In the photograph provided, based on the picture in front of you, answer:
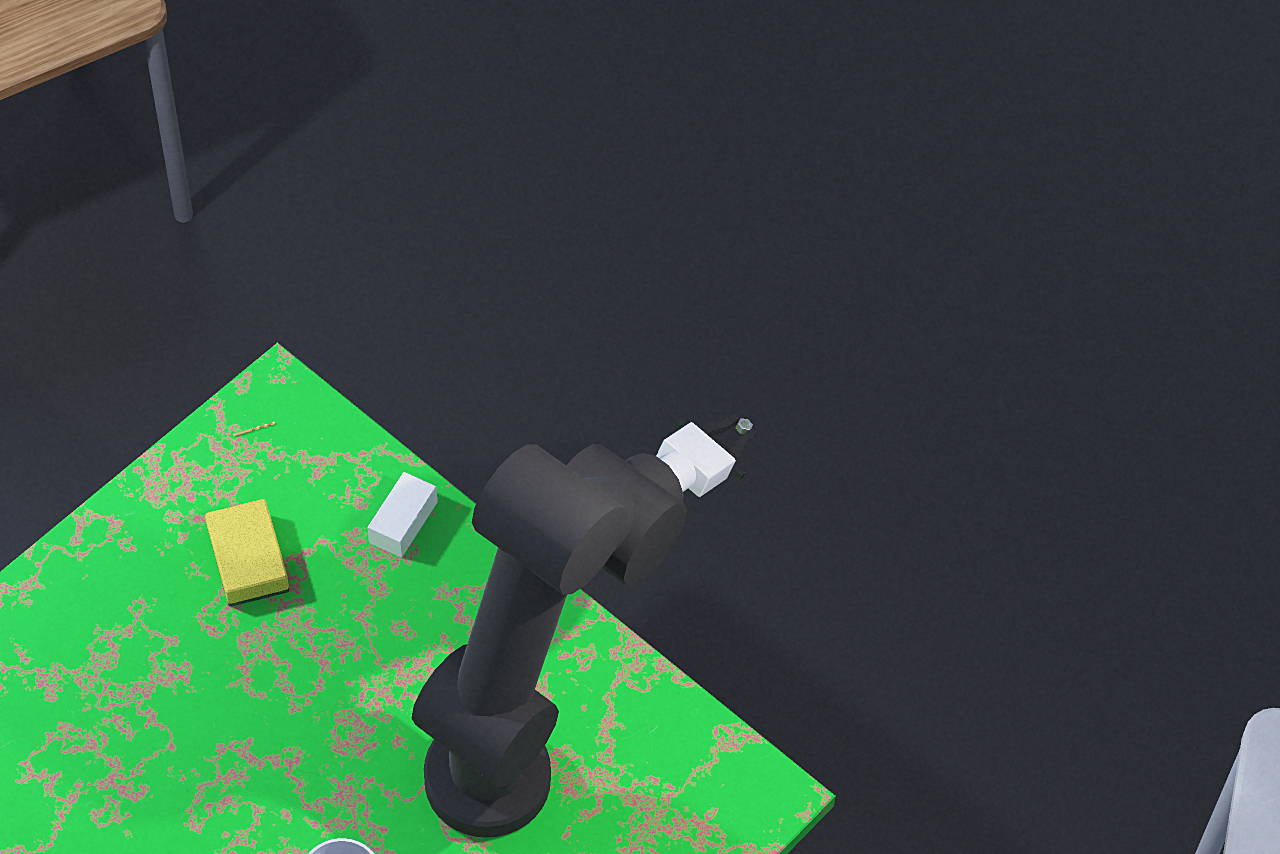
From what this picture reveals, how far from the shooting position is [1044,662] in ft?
13.54

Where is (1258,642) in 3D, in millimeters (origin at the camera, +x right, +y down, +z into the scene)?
(858, 299, 4154)

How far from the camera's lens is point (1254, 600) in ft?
13.75

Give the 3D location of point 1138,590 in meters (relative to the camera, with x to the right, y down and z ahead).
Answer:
(0.698, 0.229, 4.195)

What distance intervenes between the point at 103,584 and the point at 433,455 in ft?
2.98

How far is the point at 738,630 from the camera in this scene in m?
4.14

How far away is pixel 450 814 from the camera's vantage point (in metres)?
3.27

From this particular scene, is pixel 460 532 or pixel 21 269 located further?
pixel 21 269

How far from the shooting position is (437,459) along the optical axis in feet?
14.05

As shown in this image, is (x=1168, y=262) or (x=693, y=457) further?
(x=1168, y=262)

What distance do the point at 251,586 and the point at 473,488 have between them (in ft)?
2.87

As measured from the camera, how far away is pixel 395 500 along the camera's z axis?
3.48 metres

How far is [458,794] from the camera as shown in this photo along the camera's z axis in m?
3.28

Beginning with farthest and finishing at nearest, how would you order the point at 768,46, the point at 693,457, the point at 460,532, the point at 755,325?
the point at 768,46
the point at 755,325
the point at 460,532
the point at 693,457

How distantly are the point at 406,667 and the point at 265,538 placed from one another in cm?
22.5

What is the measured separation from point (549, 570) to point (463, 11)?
1.95 metres

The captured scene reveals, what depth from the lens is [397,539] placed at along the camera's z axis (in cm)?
344.8
